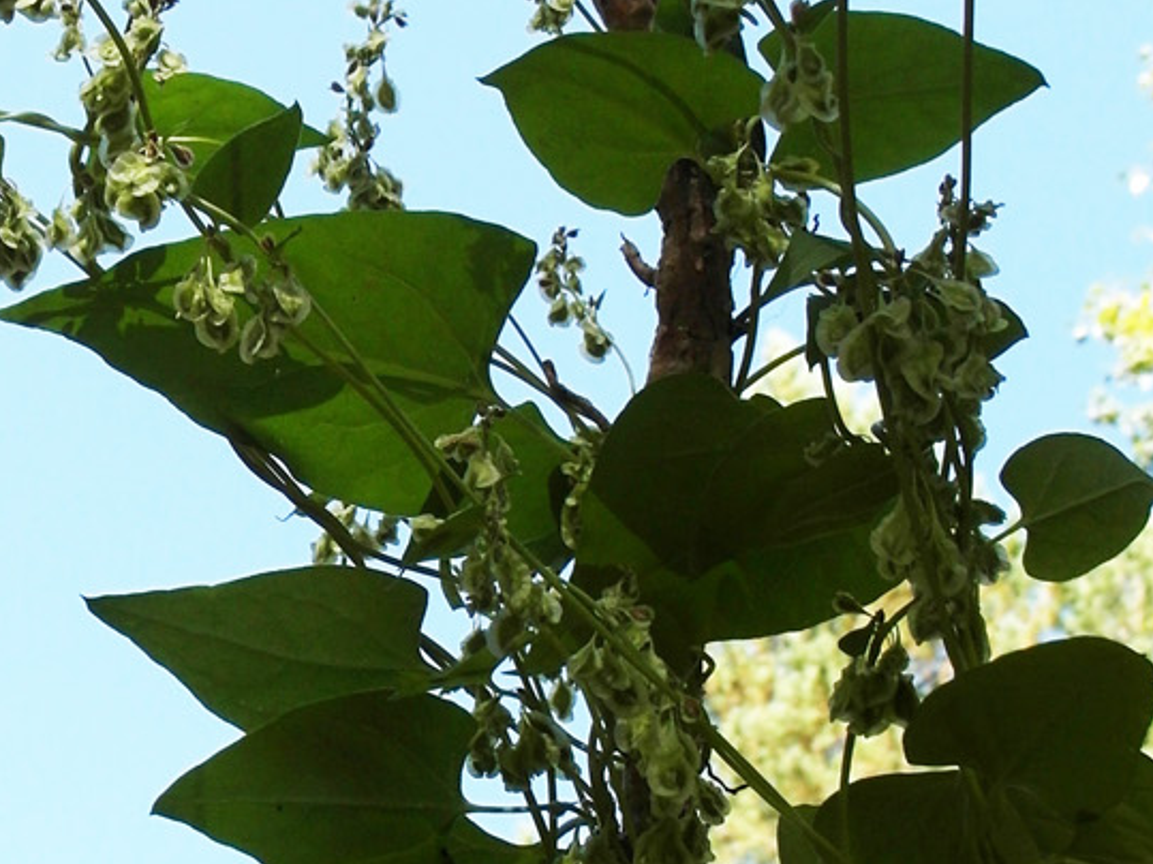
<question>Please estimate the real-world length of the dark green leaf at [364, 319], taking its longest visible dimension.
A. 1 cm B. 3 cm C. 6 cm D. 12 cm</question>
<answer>C</answer>
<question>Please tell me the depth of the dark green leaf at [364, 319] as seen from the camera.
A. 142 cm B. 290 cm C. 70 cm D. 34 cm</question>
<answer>D</answer>
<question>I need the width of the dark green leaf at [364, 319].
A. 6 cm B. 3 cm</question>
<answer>B</answer>
